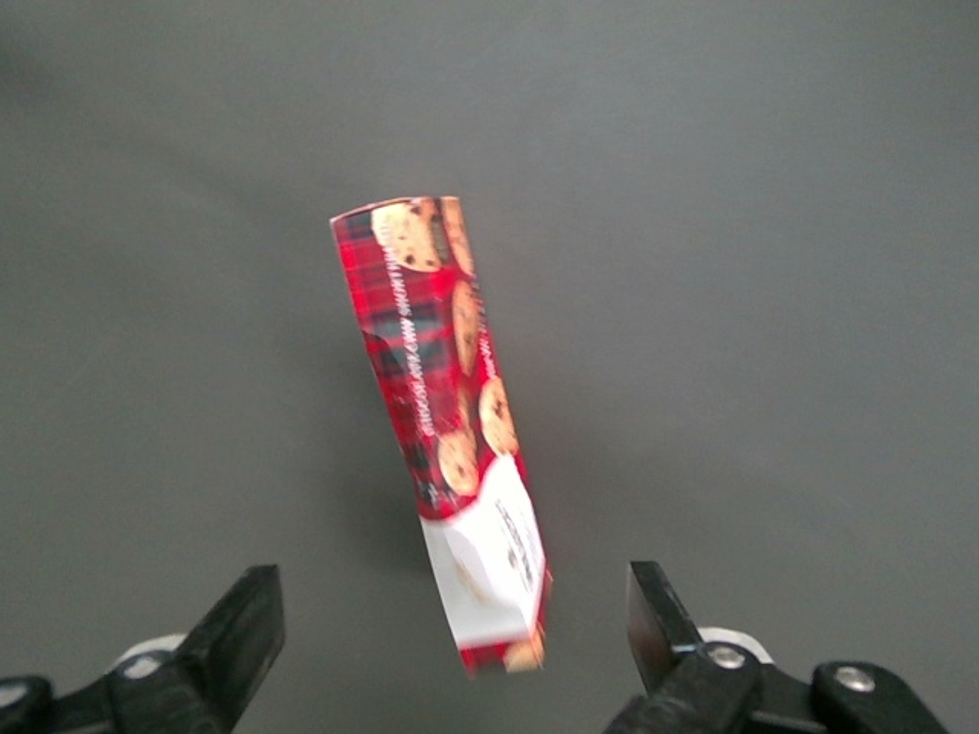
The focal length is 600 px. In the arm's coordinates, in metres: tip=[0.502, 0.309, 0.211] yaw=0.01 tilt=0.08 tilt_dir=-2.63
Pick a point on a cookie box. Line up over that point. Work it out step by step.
Cookie box: at (444, 412)
Going straight down, the gripper lands at: (492, 406)
Error right in the picture ~ -0.019 m
Error up in the picture ~ 0.011 m
Picture right, in the arm's axes = (cos(yaw), sin(yaw)) = (cos(0.01), sin(0.01)) = (1.000, 0.010)
Picture up, in the arm's axes = (-sin(yaw), cos(yaw)) = (-0.010, 1.000)
Move = error right * picture right + error up * picture up = -0.019 * (1.000, 0.010) + 0.011 * (-0.010, 1.000) = (-0.019, 0.011) m
Target = tip + move = (0.502, 0.309) + (-0.019, 0.011) = (0.483, 0.320) m
Length of the move = sqrt((-0.019)**2 + 0.011**2) = 0.022 m
Already lined up (within 0.02 m)? 0.022 >= 0.02, so no
